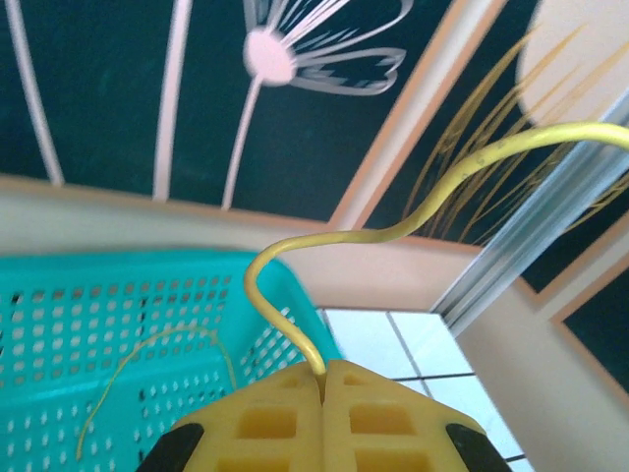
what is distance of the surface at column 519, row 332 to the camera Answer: Approx. 20.0 inches.
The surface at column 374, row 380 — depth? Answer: Approx. 3.1 inches.
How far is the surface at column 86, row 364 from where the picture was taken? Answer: Approx. 11.2 inches.
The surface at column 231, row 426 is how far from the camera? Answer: Approx. 2.6 inches.
